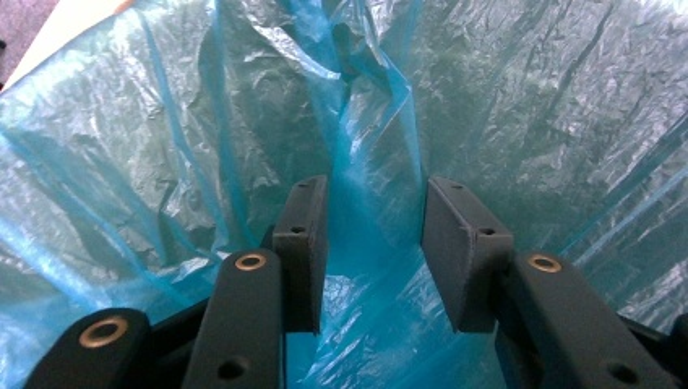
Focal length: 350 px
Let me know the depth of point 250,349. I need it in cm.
5.1 cm
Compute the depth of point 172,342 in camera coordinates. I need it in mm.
64 mm
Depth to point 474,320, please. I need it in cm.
7.8 cm
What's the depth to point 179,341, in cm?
6.6 cm
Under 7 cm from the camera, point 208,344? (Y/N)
Y
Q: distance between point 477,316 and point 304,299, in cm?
3.9 cm
